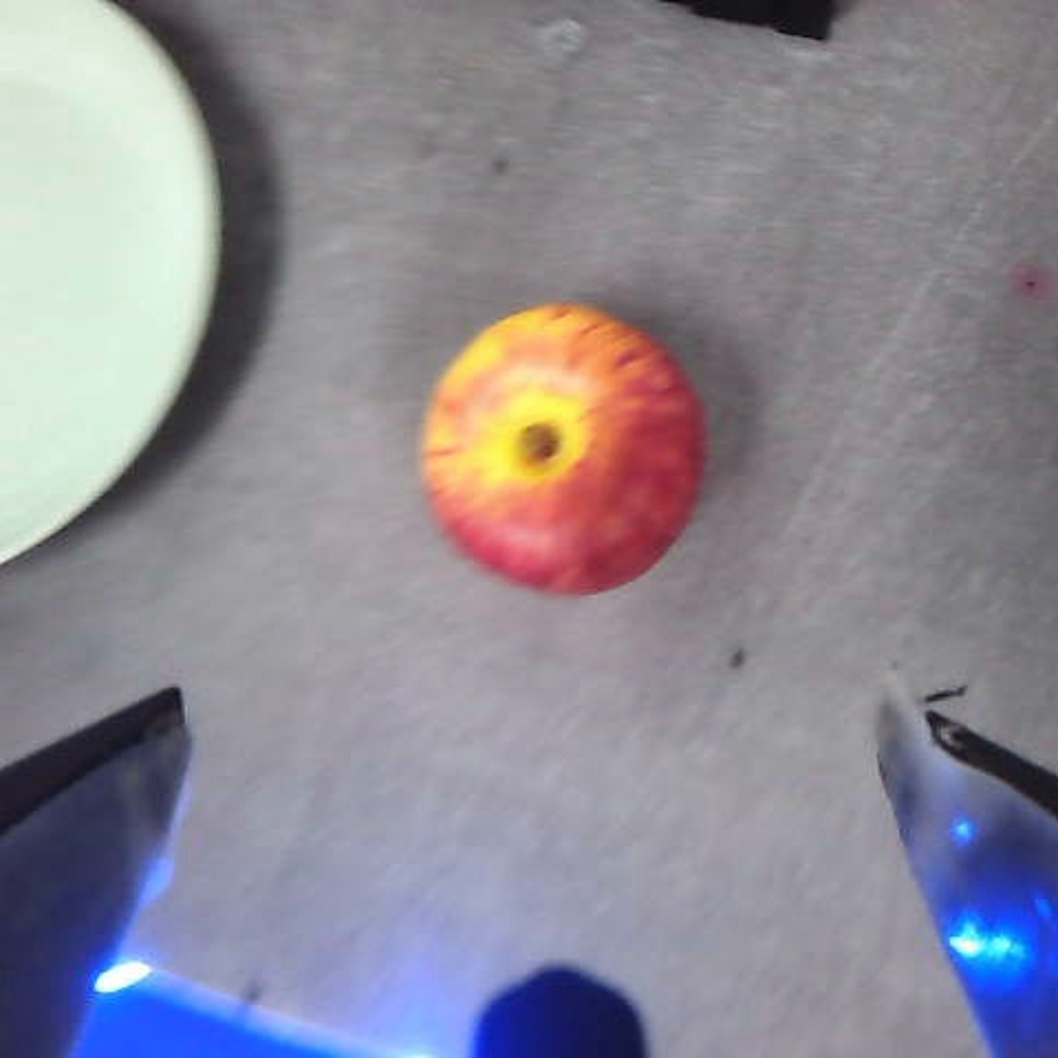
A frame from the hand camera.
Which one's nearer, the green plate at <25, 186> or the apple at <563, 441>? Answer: the apple
